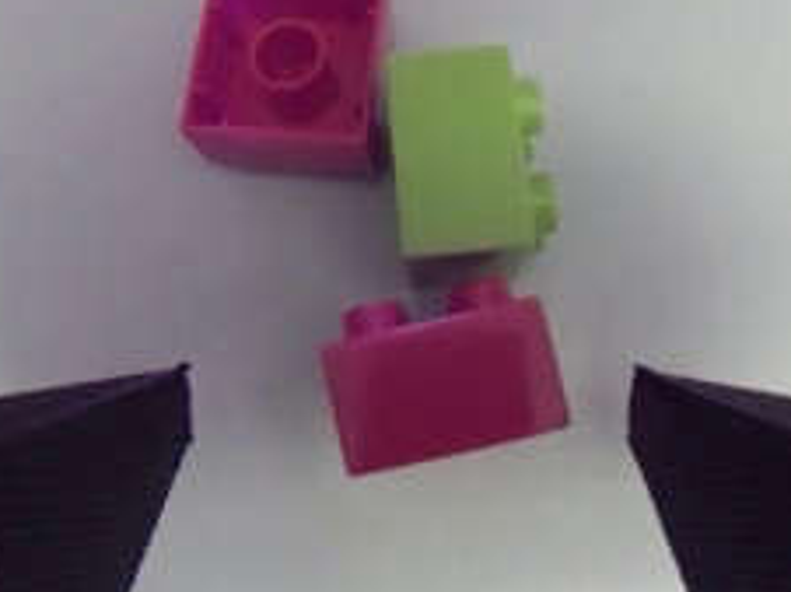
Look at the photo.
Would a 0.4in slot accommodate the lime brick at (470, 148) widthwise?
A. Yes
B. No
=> B. No
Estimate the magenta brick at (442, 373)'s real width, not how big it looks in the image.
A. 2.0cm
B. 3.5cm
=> A. 2.0cm
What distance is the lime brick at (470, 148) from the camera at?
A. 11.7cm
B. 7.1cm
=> A. 11.7cm
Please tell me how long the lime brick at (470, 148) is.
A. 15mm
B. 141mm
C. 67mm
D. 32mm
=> D. 32mm
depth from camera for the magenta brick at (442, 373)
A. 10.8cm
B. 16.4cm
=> A. 10.8cm
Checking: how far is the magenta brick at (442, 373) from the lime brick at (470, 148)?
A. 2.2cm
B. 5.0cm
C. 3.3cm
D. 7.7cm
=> C. 3.3cm
